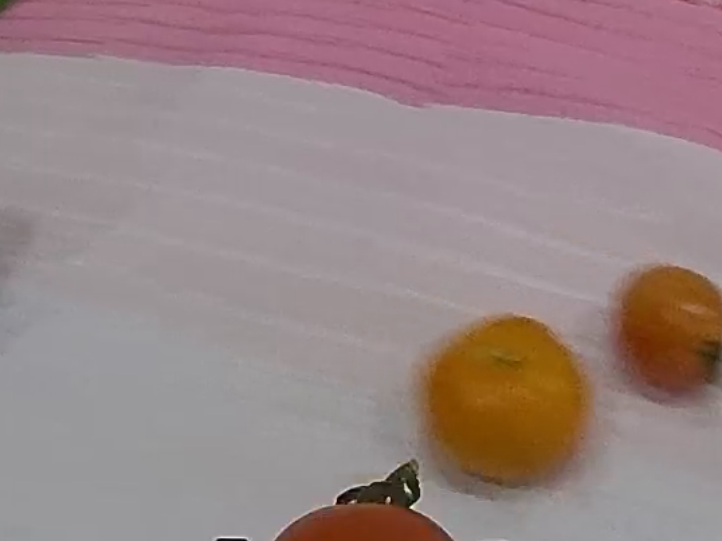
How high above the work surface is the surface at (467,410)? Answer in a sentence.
Its height is 0.9 inches.

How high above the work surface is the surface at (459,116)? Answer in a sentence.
Its height is 0.0 inches.

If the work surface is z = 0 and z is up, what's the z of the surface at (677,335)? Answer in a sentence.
It's 0.8 inches up.

